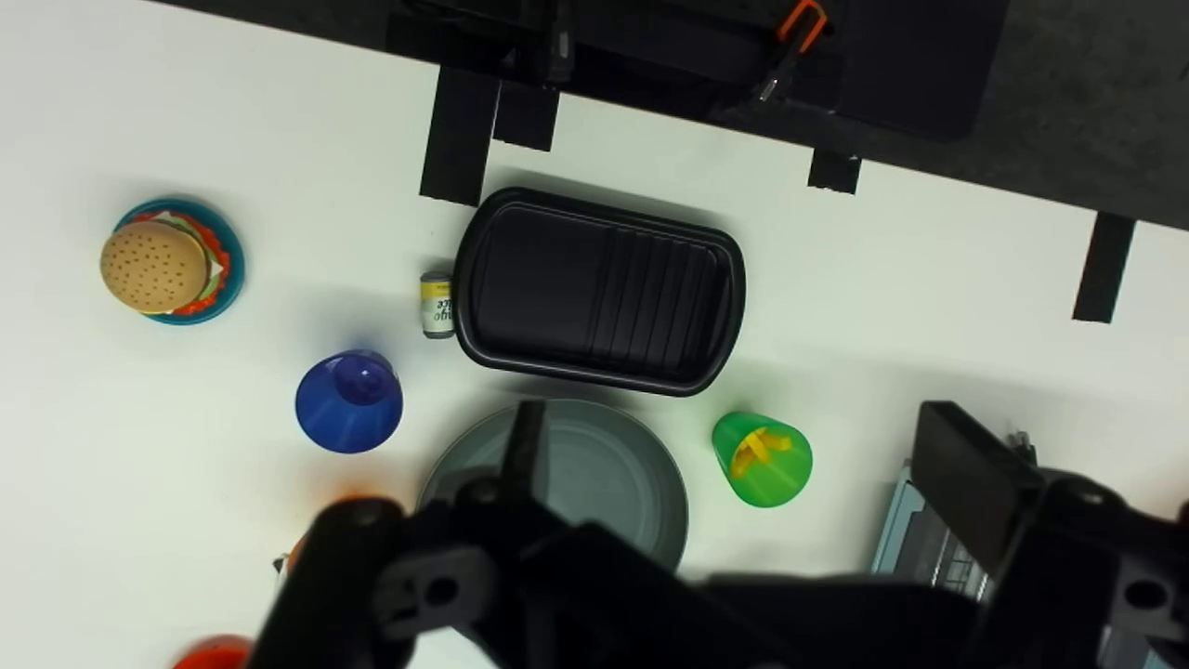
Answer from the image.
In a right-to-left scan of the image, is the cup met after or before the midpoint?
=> before
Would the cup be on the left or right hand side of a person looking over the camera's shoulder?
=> right
